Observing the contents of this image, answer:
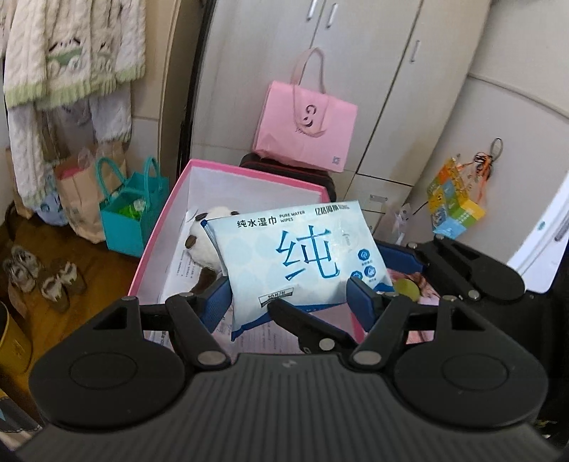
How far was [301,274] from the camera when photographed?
14.7 centimetres

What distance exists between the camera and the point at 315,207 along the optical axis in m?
0.173

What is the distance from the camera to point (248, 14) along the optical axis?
2.162 ft

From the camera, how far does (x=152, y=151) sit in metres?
1.038

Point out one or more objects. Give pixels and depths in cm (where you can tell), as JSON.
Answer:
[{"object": "pink-rimmed cardboard box", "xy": [160, 227], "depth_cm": 24.7}, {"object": "brown-and-white plush toy", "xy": [205, 245]}, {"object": "pale-blue plastic wipes pack", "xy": [299, 256], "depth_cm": 15.2}]

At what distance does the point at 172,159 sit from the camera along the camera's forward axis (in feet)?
3.844

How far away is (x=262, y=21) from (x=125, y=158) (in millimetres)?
819

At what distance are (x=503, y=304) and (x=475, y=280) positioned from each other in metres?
0.025

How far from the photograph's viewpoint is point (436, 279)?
15.3 cm

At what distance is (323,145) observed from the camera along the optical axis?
85.5cm

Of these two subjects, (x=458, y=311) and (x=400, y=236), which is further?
(x=400, y=236)

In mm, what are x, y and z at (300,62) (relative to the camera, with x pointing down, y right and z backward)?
(-534, 42, -787)

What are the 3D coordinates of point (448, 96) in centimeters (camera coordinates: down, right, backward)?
(-52.7, 68.5, -89.1)

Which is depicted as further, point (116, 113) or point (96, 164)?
point (116, 113)

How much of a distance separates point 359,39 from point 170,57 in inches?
27.57

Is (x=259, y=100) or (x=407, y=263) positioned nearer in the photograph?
(x=407, y=263)

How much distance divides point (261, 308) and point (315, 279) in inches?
1.37

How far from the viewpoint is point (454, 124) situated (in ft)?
3.126
